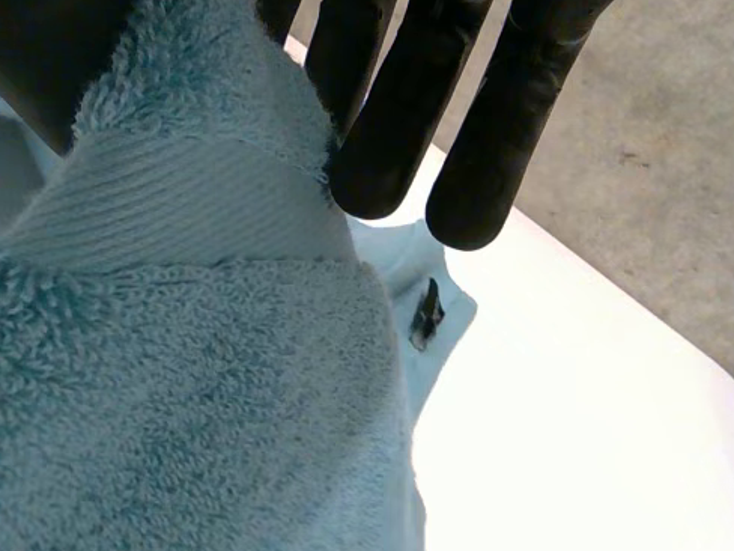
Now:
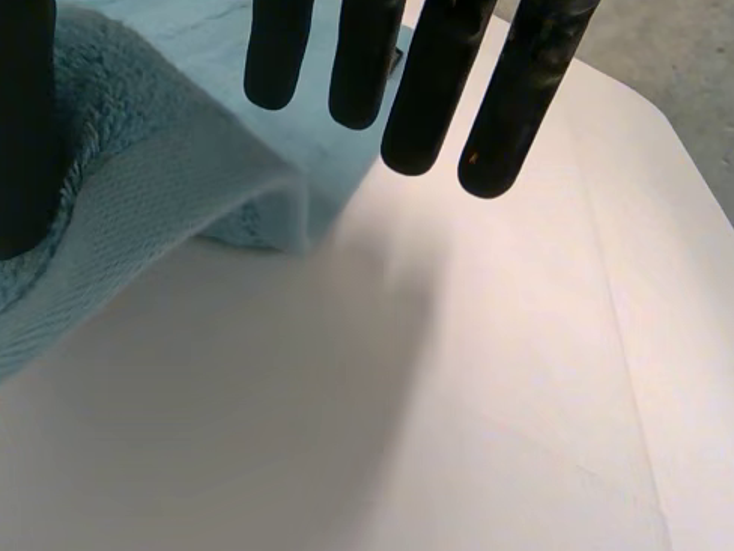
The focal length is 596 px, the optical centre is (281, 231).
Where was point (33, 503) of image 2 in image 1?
out of view
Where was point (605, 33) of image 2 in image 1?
[703, 310]
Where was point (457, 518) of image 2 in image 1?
out of view
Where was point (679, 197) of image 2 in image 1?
out of view
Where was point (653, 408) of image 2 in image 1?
out of view
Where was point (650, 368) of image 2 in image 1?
out of view
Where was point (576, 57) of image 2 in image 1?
[669, 325]
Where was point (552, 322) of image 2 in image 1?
out of view
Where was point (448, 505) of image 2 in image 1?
out of view
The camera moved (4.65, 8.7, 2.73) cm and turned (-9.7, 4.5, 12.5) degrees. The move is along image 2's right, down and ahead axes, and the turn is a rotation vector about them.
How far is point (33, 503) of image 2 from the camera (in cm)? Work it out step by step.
In image 1: out of view, so can't triangulate
Estimated depth ≈ 10.6 cm
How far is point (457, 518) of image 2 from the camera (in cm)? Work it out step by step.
In image 1: out of view, so can't triangulate
Estimated depth ≈ 13.7 cm
